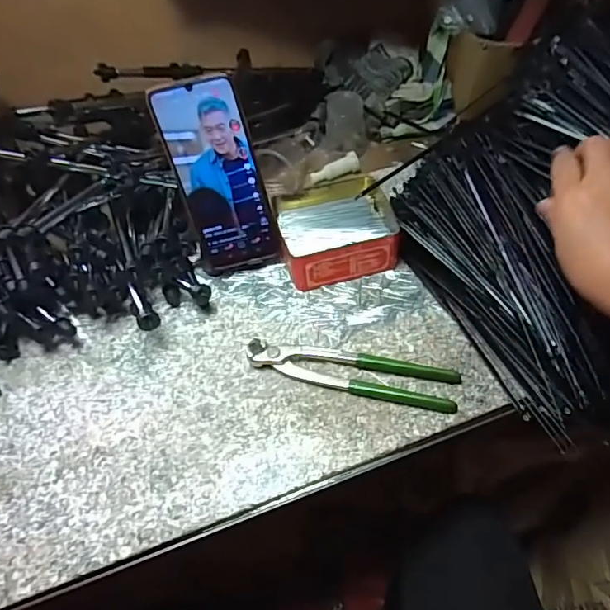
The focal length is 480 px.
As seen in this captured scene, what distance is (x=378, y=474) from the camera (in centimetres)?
96.6

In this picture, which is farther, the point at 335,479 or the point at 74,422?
the point at 74,422

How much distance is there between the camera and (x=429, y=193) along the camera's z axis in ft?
1.674

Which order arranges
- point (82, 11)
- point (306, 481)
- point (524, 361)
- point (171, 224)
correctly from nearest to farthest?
point (306, 481)
point (524, 361)
point (171, 224)
point (82, 11)

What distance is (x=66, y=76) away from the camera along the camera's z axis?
0.694 metres

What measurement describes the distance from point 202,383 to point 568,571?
689mm

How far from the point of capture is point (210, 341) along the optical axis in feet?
1.624

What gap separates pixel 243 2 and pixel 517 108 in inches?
16.31

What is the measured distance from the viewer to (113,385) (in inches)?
18.58

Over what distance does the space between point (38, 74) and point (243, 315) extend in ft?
1.420

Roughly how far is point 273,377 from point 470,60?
1.725 ft

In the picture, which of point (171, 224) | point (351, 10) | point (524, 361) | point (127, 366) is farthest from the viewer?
point (351, 10)

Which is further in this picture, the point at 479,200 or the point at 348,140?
the point at 348,140

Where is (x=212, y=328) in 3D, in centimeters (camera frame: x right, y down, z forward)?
(-9.2, 2.7, 50.4)

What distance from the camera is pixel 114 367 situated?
486mm

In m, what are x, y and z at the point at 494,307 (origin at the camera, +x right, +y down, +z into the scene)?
(0.188, 0.004, 0.455)

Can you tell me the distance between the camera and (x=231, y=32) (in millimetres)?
737

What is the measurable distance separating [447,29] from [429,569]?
2.365 feet

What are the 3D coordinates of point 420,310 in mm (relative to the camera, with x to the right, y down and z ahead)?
(123, 8, 496)

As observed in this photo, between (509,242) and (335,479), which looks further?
(509,242)

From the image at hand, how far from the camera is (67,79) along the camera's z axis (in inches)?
27.42

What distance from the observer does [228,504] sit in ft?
1.271

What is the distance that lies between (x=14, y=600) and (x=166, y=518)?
11.9 centimetres
